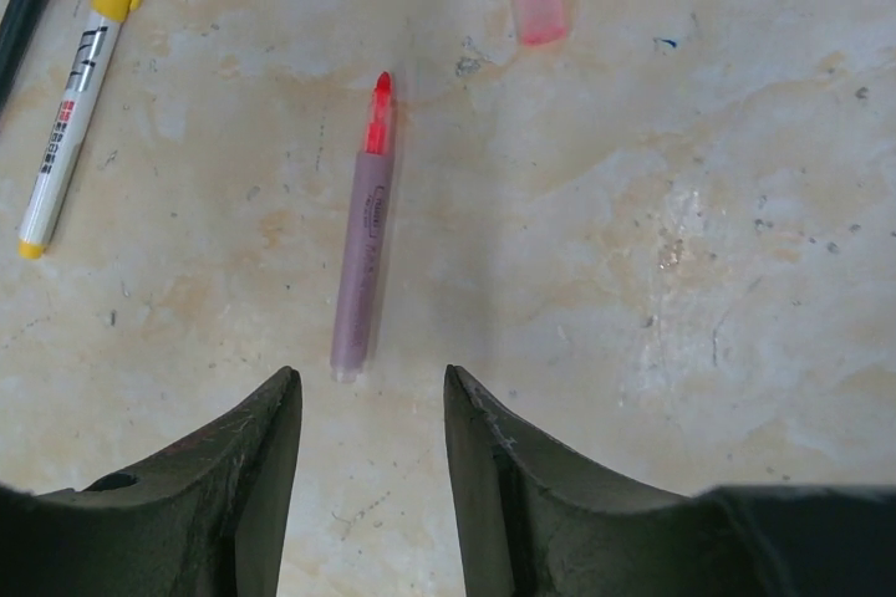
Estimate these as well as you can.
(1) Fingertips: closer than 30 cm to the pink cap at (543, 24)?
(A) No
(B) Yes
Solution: (B) Yes
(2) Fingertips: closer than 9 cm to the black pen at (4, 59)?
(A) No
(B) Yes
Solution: (A) No
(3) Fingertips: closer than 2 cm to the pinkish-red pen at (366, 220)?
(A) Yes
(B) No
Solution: (B) No
